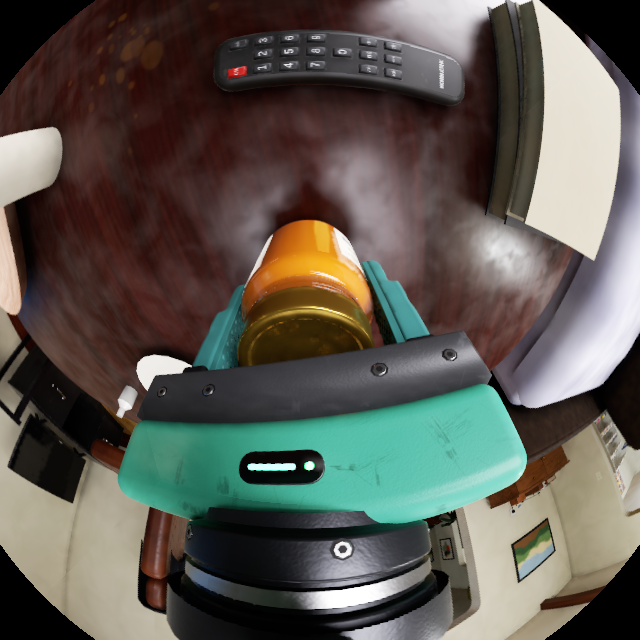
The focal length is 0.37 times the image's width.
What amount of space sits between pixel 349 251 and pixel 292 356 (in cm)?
7.0

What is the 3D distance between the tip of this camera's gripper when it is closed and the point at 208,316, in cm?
12.5

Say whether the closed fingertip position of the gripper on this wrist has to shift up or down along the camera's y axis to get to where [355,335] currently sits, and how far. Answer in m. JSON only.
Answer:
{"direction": "down", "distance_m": 0.028}

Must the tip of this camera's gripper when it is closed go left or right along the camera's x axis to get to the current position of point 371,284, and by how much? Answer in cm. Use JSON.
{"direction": "right", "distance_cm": 3.5}

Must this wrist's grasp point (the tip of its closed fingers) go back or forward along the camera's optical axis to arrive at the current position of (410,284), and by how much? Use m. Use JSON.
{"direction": "forward", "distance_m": 0.054}

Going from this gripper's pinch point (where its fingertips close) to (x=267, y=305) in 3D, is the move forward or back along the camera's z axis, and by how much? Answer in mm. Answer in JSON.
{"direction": "back", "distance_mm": 64}

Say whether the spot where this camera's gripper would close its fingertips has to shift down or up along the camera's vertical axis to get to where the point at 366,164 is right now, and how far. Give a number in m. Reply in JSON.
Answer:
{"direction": "up", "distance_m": 0.089}

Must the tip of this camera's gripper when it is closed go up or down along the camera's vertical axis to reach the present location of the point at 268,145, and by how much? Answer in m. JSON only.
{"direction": "up", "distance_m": 0.100}

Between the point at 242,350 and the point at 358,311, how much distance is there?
0.049 meters

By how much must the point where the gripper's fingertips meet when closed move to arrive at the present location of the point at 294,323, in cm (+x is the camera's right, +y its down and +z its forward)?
(-0.1, 2.4, -6.6)

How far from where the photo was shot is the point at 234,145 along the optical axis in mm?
128

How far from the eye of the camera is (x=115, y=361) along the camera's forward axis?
0.854 feet

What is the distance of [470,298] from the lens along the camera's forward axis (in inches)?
8.48

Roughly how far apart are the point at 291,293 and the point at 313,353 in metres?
0.026

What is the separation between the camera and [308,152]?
0.445 ft

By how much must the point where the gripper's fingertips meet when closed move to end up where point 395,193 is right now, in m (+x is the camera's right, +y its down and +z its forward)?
(0.066, -0.073, 0.004)

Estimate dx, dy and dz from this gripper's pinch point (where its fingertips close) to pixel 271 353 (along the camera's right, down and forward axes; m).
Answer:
(-0.012, 0.036, -0.056)

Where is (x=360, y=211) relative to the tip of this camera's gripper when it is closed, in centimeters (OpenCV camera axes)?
(3.9, -6.0, 1.3)

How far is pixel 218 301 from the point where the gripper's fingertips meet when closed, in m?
0.105

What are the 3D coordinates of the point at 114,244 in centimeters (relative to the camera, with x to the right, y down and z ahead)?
(-20.1, -7.4, 16.0)
